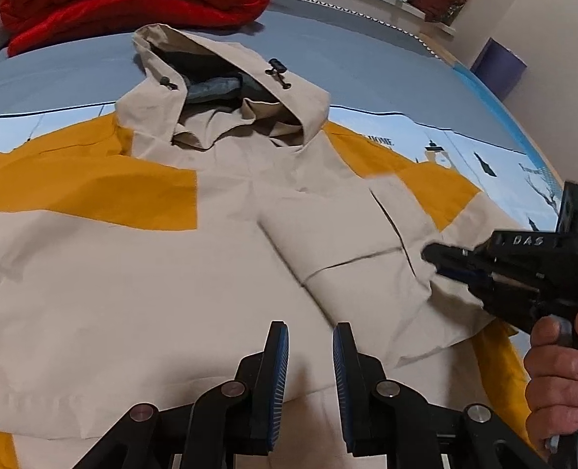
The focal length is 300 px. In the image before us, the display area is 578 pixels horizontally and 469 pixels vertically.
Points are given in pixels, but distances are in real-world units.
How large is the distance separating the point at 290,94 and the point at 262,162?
0.077 m

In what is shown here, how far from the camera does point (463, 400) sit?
21.2cm

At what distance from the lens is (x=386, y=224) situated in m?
0.274

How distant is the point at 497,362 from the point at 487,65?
1199 millimetres

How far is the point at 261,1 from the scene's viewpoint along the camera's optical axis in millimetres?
467

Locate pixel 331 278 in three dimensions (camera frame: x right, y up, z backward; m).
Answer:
(0.032, -0.034, -0.228)

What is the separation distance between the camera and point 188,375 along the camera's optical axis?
0.563ft

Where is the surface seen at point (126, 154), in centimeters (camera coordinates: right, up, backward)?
(-15.4, 7.6, -24.9)

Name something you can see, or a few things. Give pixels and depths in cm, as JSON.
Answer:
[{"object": "printed light-blue sheet", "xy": [501, 160], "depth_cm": 54.1}]

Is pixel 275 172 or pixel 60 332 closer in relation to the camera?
pixel 60 332

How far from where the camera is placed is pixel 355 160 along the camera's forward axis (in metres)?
0.342

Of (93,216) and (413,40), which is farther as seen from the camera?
(413,40)

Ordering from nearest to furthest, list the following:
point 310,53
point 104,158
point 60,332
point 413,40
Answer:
point 60,332 < point 104,158 < point 310,53 < point 413,40

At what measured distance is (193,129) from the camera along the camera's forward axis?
0.931 ft

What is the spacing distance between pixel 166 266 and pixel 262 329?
0.275 feet

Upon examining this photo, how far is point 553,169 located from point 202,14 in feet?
3.209

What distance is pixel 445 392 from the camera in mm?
213

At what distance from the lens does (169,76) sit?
0.298 m
